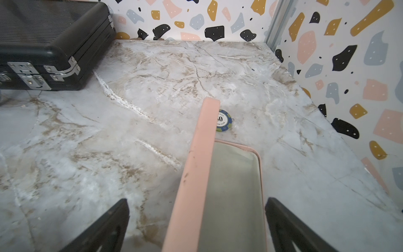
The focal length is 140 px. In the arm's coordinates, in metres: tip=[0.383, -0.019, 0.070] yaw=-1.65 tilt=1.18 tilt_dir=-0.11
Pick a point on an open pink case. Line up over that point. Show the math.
Open pink case: pixel (235, 187)
Where the gripper would land: (199, 206)
Offset right in the image ≈ 0.045 m
Offset up in the image ≈ 0.031 m
Image right, in the arm's axes = (cos(yaw), sin(yaw)) = (cos(-1.65), sin(-1.65)) = (-0.079, -0.997)
Image up, in the arm's axes = (-sin(yaw), cos(yaw)) = (0.997, -0.079)
Move = offset right · image right + offset up · image up = 0.045 · (-0.079, -0.997) + 0.031 · (0.997, -0.079) = (0.027, -0.047) m
Goal = tip + move = (0.383, -0.019) + (0.027, -0.047) = (0.410, -0.066) m
Length of the move = √(0.027² + (-0.047)²) = 0.054 m
Lined up before moving (within 0.02 m)? 0.054 ≥ 0.02, so no
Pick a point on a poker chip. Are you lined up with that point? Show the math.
Poker chip: pixel (224, 121)
Where the gripper would land: (199, 206)
Offset right in the image ≈ 0.042 m
Offset up in the image ≈ 0.121 m
Image right, in the arm's axes = (cos(yaw), sin(yaw)) = (cos(-1.65), sin(-1.65)) = (-0.079, -0.997)
Image up, in the arm's axes = (-sin(yaw), cos(yaw)) = (0.997, -0.079)
Move = offset right · image right + offset up · image up = 0.042 · (-0.079, -0.997) + 0.121 · (0.997, -0.079) = (0.117, -0.051) m
Goal = tip + move = (0.383, -0.019) + (0.117, -0.051) = (0.500, -0.070) m
Length of the move = √(0.117² + (-0.051)²) = 0.128 m
Lined up (within 0.02 m)? 0.128 ≥ 0.02, so no
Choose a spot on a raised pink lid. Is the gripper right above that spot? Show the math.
Raised pink lid: pixel (199, 157)
Where the gripper would land: (199, 206)
Offset right in the image ≈ -0.002 m
Offset up in the image ≈ 0.019 m
Image right, in the arm's axes = (cos(yaw), sin(yaw)) = (cos(-1.65), sin(-1.65)) = (-0.079, -0.997)
Image up, in the arm's axes = (-sin(yaw), cos(yaw)) = (0.997, -0.079)
Move = offset right · image right + offset up · image up = -0.002 · (-0.079, -0.997) + 0.019 · (0.997, -0.079) = (0.019, 0.000) m
Goal = tip + move = (0.383, -0.019) + (0.019, 0.000) = (0.402, -0.019) m
Length of the move = √(0.019² + 0.000²) = 0.019 m
Lined up (within 0.02 m)? 0.019 < 0.02, so yes
